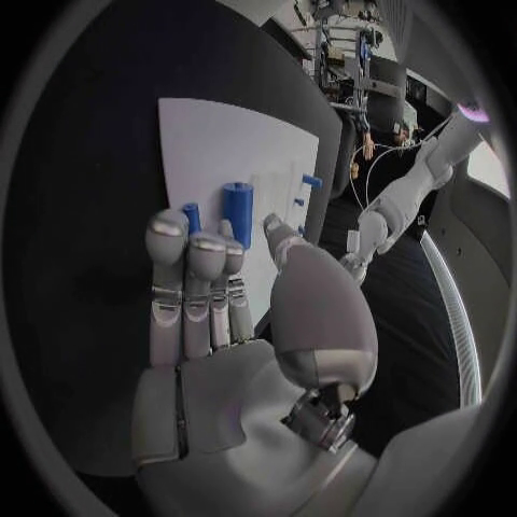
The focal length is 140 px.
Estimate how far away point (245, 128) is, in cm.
14.6
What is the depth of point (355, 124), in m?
1.00
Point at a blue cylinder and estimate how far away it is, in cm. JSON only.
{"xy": [237, 198], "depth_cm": 14.4}
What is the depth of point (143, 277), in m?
0.12
